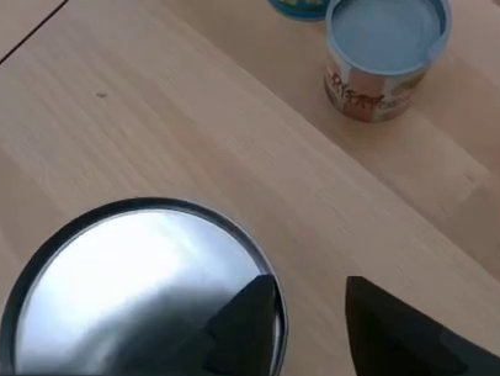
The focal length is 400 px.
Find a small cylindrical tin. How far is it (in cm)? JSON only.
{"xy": [387, 32], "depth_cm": 20.9}
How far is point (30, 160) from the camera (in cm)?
22.0
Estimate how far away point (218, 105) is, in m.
0.22
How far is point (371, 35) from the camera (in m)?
0.21
